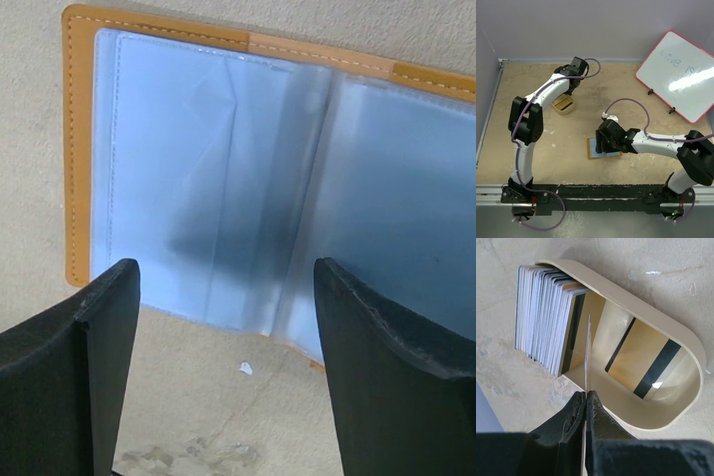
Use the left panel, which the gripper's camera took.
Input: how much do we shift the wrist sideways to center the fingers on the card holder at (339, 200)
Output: right: 0.034 m
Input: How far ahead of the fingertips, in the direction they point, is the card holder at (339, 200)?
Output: 0.012 m
